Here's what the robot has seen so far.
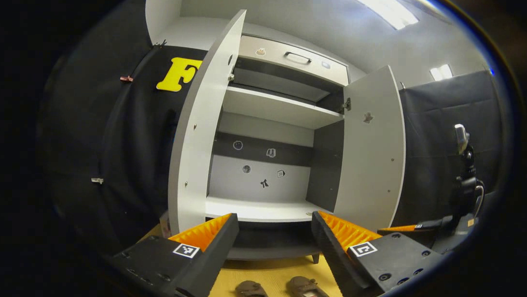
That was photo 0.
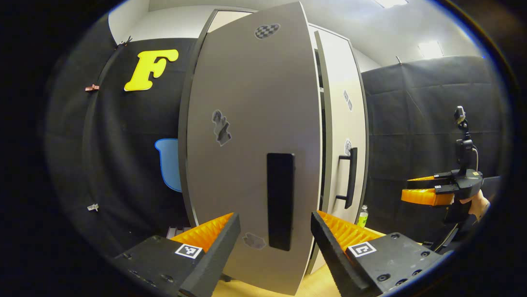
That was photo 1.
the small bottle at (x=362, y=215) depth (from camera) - 68.3 centimeters
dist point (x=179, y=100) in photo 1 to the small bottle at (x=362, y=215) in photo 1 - 129.8 centimeters
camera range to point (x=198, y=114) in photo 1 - 30.4 centimeters
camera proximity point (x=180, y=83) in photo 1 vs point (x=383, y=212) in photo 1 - point (x=180, y=83) in photo 1
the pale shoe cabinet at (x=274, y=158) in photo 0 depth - 74.1 centimeters
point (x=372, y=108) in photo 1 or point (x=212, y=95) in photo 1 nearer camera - point (x=212, y=95) in photo 1
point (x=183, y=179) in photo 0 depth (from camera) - 19.5 centimeters
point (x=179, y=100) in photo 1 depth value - 75.7 centimeters
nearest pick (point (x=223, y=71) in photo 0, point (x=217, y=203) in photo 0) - point (x=223, y=71) in photo 0
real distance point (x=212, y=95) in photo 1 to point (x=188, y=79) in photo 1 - 11.8 centimeters
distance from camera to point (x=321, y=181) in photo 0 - 64.7 centimeters
